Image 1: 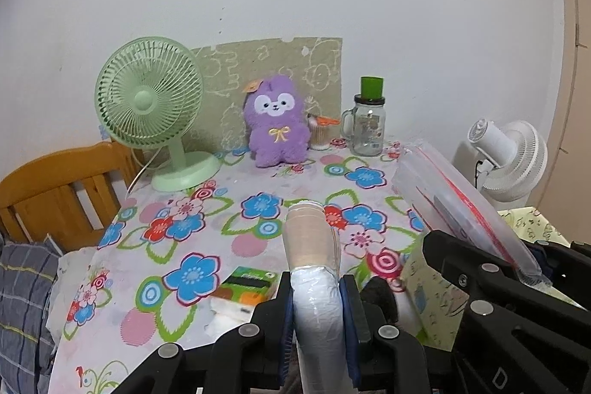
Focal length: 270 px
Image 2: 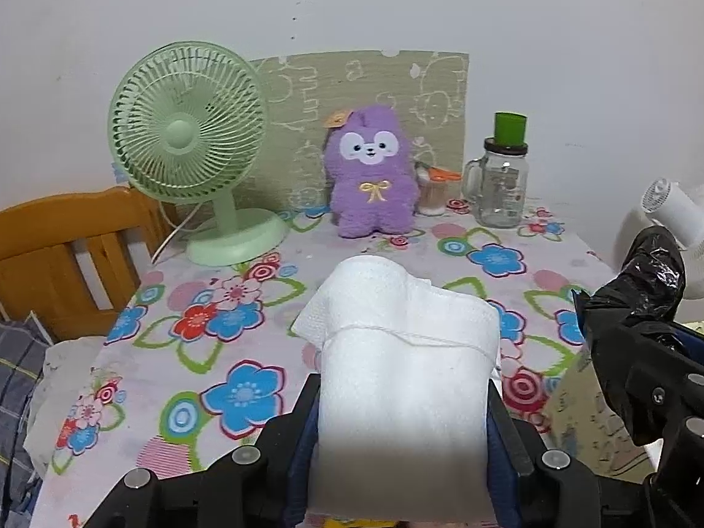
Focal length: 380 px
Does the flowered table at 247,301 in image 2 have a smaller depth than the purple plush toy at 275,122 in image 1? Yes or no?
Yes

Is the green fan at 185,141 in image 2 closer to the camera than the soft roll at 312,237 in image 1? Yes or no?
No

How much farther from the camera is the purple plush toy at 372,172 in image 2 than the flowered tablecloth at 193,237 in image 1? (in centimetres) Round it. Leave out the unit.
16

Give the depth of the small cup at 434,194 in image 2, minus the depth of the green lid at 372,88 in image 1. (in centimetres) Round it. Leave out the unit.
10

